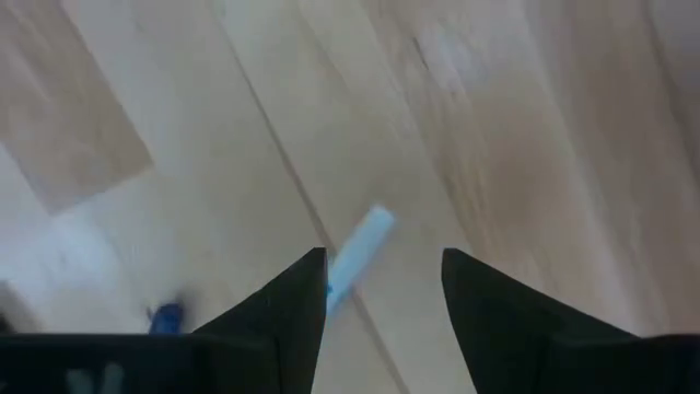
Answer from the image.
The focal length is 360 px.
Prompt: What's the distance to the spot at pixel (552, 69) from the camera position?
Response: 114 mm

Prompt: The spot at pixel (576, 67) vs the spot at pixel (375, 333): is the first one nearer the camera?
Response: Yes

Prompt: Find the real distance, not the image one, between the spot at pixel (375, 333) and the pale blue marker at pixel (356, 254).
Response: 33 mm

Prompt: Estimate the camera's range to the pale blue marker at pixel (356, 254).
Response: 129 mm

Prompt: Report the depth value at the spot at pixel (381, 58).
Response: 115 mm

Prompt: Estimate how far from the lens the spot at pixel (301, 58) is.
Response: 116 mm

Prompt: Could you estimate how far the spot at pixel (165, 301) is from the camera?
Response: 136 mm

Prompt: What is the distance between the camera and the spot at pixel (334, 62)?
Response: 116 mm

